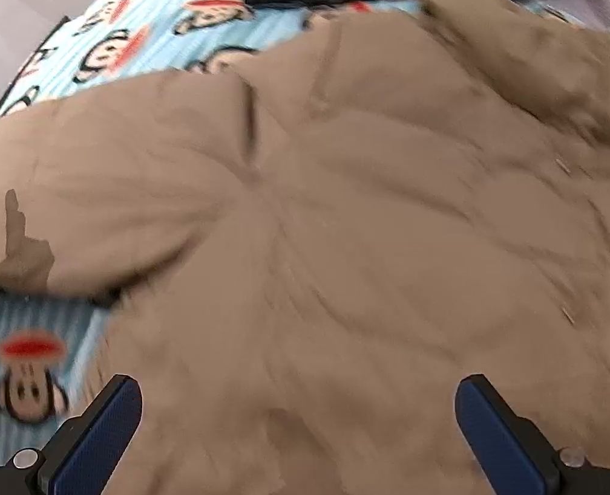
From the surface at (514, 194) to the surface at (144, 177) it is 8.8 in.
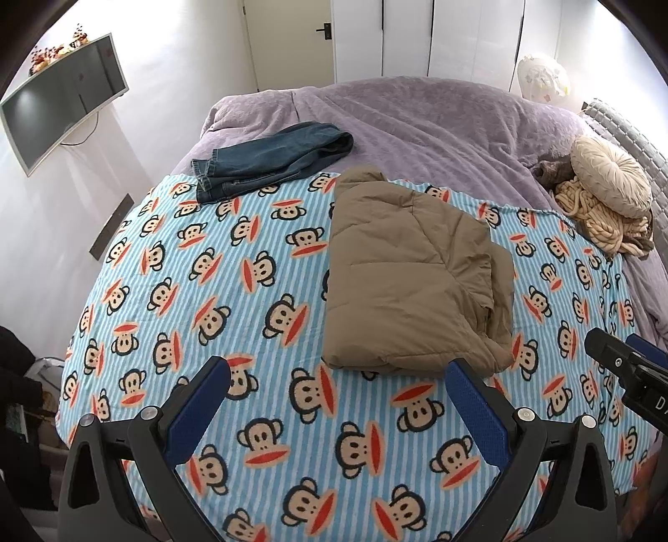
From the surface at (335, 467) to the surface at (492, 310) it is 12.3 in.
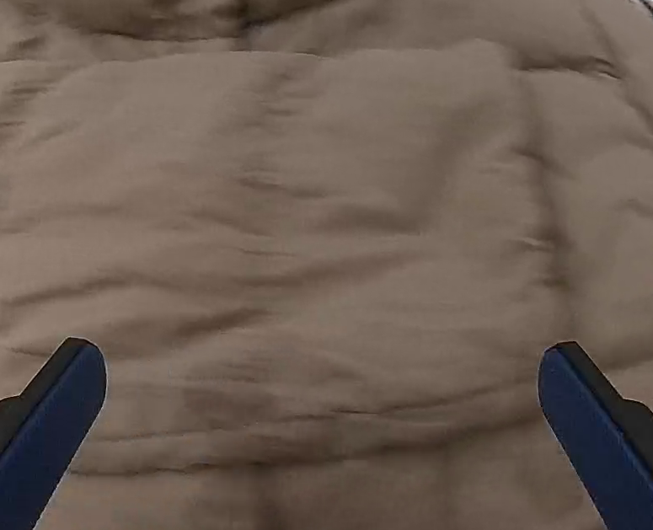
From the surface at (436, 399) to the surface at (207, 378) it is 2.7 in.
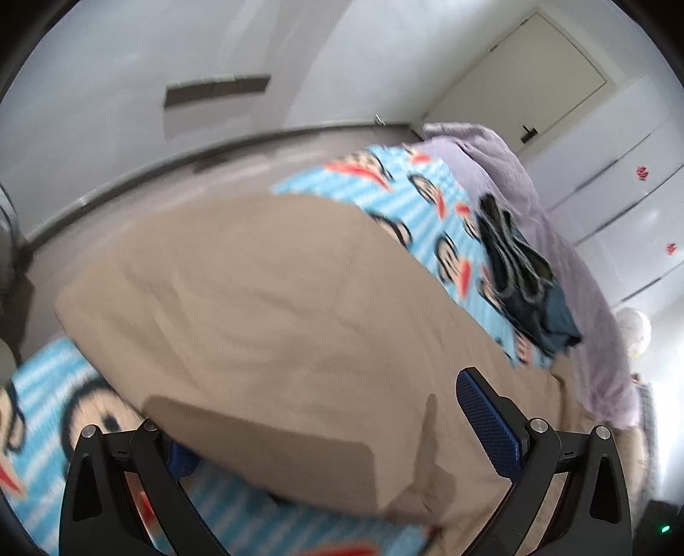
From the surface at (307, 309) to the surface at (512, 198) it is 28.1 in.
